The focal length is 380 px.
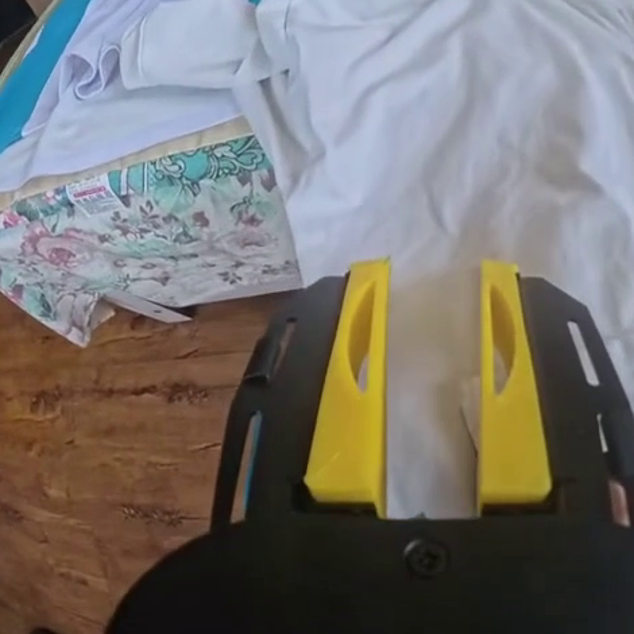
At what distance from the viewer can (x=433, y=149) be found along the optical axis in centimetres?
19.5

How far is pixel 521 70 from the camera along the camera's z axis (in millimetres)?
188

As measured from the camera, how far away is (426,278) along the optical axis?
17.7cm

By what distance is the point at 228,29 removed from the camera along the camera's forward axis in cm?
21.2

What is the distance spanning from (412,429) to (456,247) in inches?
3.54

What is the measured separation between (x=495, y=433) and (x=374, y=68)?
0.233 metres

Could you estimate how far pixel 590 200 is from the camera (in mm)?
158

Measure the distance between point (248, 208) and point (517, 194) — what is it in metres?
0.222

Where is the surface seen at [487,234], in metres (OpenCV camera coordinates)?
(0.083, -0.040, 0.170)

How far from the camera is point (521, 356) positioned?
0.251 ft

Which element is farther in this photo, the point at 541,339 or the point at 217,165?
the point at 217,165

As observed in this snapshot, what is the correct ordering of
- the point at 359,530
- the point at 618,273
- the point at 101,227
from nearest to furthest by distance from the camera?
the point at 359,530
the point at 618,273
the point at 101,227

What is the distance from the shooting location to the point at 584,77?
0.172 m

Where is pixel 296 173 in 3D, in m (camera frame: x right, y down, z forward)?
(-0.015, -0.083, 0.217)

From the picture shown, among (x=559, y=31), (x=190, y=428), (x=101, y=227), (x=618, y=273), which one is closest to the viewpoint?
(x=618, y=273)

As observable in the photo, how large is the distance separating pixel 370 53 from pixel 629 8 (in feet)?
0.779

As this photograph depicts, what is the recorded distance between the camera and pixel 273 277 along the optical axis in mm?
498

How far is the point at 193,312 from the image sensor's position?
0.813m

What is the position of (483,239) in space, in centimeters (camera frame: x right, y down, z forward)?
(8.0, -3.7, 17.0)

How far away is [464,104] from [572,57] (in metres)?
0.097

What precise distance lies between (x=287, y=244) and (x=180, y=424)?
55.4cm

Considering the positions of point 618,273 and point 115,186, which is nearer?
point 618,273

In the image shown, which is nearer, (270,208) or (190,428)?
(270,208)
